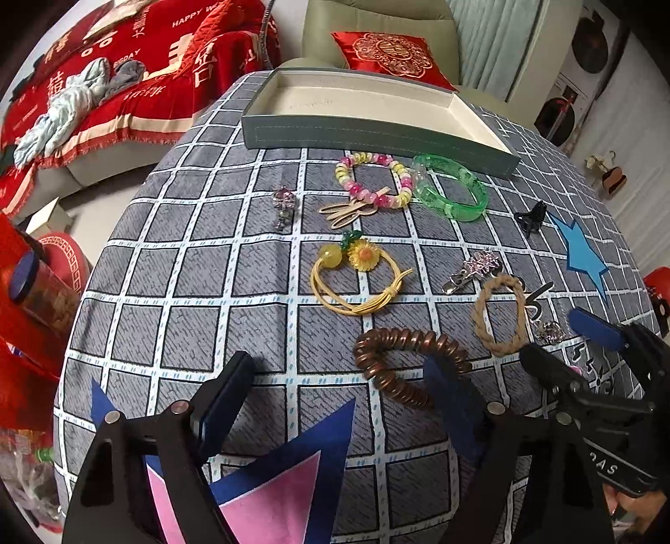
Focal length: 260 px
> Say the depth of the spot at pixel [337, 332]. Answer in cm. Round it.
13 cm
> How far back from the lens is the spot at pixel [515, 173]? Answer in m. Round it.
0.25 m
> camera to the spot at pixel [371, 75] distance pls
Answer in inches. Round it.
12 in
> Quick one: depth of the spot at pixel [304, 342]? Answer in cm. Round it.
13 cm
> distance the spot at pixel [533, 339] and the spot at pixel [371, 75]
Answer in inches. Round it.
16 in
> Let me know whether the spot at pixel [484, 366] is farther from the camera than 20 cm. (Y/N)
N
